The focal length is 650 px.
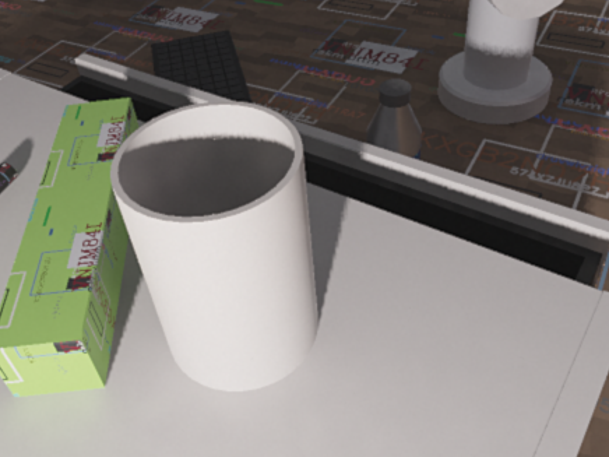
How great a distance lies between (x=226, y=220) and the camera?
0.784ft

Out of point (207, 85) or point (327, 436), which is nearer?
point (327, 436)

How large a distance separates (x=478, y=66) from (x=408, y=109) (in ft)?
0.817

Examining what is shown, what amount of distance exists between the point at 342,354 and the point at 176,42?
0.815m

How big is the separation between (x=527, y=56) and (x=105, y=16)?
74.1 cm

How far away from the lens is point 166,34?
1.084 m

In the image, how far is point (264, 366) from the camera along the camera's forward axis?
307 millimetres

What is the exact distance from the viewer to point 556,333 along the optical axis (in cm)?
32.9

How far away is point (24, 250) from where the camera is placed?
1.114ft

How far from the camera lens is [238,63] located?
96.9cm

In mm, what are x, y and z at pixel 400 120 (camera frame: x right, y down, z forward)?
(91, -103, 621)

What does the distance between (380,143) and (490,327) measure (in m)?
0.328

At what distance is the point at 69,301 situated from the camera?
31.2cm

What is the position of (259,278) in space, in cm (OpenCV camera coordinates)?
(-1.9, 2.0, 26.7)

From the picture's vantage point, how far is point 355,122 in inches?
34.04

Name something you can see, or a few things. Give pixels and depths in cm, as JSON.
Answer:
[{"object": "box", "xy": [67, 262], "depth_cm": 33.1}, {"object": "mug", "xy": [231, 260], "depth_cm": 25.4}]
